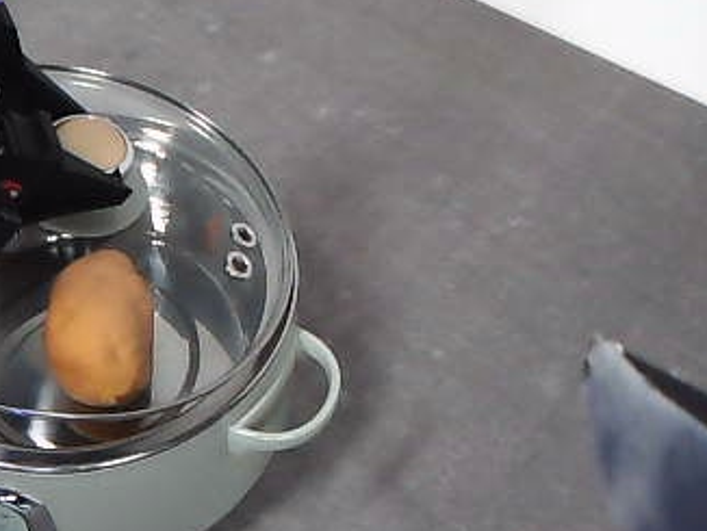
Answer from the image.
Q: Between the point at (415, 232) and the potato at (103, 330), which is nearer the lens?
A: the potato at (103, 330)
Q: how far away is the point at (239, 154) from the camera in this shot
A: 0.57 m
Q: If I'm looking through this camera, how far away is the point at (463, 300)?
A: 0.71 m
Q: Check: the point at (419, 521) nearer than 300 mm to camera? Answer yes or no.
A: no
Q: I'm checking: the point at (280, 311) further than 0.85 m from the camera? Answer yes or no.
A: no
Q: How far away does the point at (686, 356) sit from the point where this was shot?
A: 0.70 m
